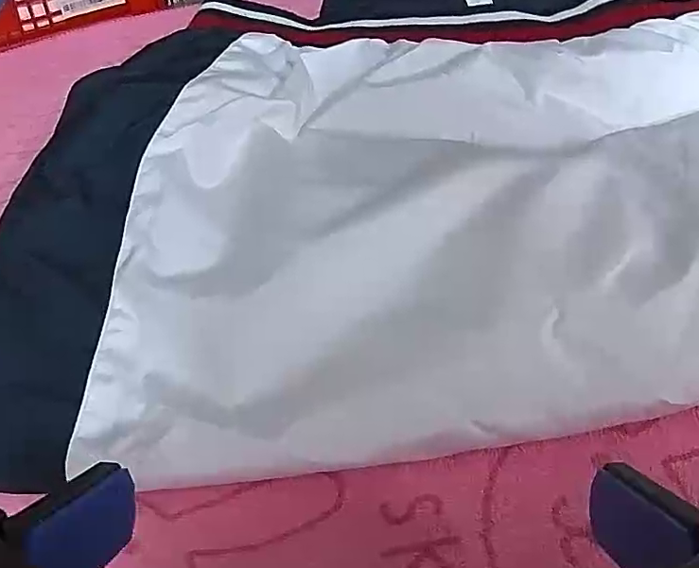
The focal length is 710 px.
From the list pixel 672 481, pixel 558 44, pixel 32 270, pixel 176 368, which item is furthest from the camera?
pixel 558 44

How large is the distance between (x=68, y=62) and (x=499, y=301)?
38.5 cm

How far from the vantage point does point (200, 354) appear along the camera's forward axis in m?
0.19

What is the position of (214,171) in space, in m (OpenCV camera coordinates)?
(-0.048, -0.040, 0.244)

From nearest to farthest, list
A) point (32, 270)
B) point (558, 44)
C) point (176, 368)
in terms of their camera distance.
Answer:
point (176, 368)
point (32, 270)
point (558, 44)

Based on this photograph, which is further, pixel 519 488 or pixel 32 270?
pixel 32 270

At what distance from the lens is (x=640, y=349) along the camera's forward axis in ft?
0.58

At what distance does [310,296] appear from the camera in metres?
0.20

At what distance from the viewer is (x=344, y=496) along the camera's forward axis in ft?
0.55

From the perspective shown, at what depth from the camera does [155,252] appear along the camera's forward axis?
222 millimetres

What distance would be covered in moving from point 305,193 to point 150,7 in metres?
0.39

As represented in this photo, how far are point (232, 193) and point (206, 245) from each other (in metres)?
0.02

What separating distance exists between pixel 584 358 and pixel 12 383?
0.16 meters

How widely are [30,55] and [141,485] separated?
43.4 centimetres

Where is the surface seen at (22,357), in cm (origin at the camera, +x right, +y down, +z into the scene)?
(-9.7, 2.1, 19.4)

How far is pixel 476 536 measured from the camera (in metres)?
0.16

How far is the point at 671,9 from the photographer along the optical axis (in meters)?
0.31

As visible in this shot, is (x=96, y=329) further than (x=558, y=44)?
No

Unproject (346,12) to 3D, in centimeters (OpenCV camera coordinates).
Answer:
(-0.2, -14.2, 35.1)

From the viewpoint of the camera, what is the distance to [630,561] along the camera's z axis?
0.11m

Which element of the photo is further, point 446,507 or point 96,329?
point 96,329

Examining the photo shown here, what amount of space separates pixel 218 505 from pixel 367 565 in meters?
0.04

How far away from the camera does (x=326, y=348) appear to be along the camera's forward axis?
18.9 centimetres
